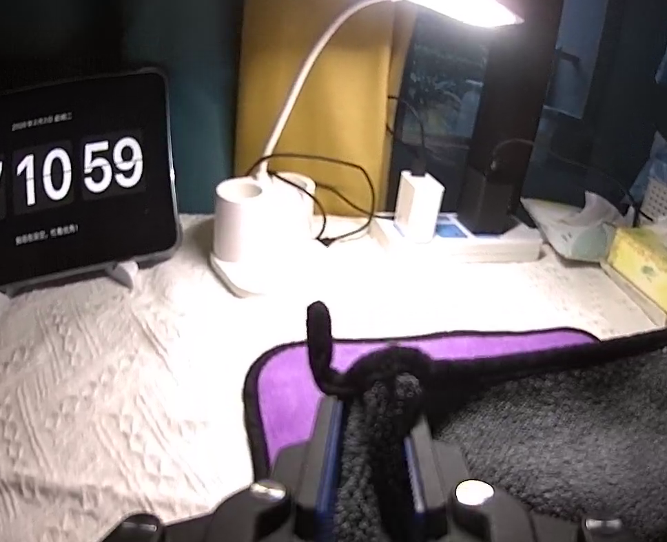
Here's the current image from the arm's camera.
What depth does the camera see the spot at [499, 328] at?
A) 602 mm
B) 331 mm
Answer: B
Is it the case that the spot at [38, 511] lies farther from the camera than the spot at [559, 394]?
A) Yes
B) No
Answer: A
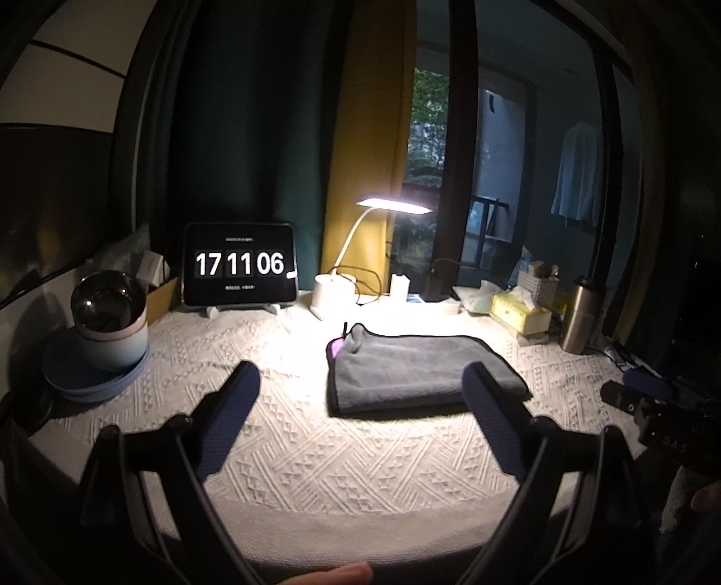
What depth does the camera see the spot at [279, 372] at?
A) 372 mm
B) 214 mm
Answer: A
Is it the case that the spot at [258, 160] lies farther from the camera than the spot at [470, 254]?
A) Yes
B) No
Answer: B
